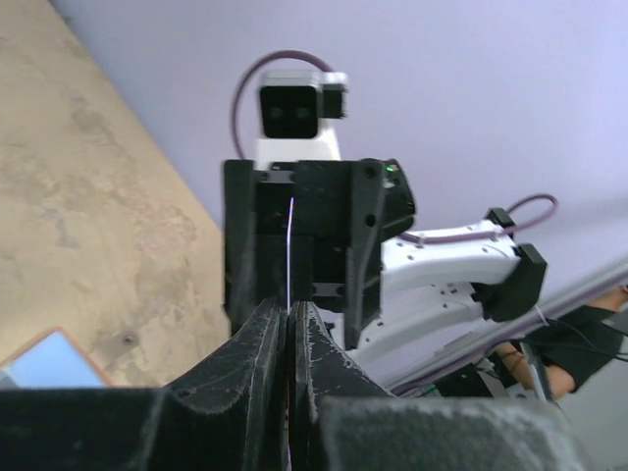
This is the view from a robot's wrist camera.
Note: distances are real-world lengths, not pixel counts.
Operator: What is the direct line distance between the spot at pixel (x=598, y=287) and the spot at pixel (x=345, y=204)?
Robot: Roughly 74.8 centimetres.
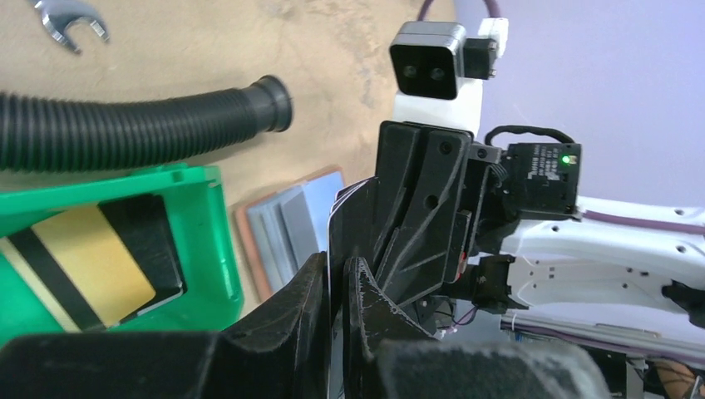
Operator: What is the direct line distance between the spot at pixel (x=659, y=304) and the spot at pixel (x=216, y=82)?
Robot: Roughly 47.9 centimetres.
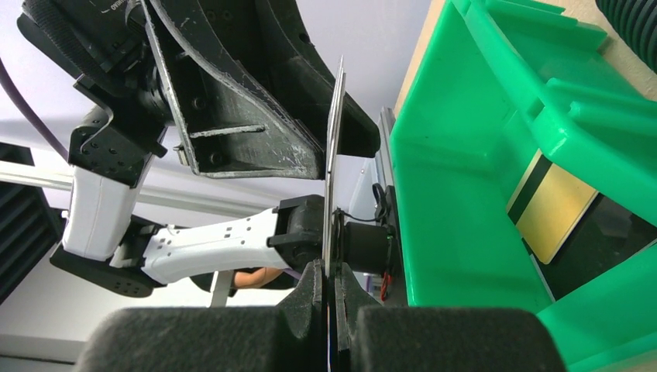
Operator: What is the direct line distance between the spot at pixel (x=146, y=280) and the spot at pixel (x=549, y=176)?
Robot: Roughly 46.7 centimetres.
